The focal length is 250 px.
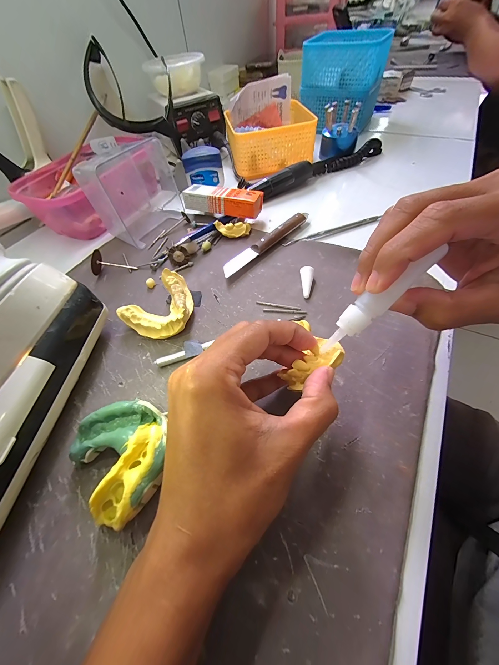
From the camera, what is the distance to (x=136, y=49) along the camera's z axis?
0.447 m

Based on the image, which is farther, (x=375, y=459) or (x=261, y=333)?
(x=375, y=459)

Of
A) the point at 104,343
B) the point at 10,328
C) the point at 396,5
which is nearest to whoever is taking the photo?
the point at 10,328

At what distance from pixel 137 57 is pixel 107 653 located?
72.3cm

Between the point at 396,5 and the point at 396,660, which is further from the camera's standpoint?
the point at 396,5

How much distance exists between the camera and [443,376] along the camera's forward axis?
7.72 inches

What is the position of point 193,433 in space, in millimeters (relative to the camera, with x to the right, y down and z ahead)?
(-26, 46, 114)

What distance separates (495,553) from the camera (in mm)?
297

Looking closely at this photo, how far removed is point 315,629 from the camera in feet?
0.407

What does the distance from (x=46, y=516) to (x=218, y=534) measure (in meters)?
0.136

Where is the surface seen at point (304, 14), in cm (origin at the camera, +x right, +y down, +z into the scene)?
(14.1, -81.5, 64.0)

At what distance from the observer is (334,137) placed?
399 millimetres

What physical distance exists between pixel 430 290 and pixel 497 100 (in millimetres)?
980

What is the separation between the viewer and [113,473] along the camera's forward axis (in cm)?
14.4

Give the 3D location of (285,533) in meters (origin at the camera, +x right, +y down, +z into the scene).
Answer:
(0.021, 0.118, 0.147)

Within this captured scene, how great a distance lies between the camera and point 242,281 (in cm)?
27.3

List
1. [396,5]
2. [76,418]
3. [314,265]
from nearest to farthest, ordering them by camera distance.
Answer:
[76,418] < [314,265] < [396,5]

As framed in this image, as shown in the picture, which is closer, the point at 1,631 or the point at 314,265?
the point at 1,631

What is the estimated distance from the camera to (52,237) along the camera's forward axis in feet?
1.186

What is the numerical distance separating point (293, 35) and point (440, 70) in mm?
440

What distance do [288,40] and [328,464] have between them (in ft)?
3.783

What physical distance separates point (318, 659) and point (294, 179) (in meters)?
0.455

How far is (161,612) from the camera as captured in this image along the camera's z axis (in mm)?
93
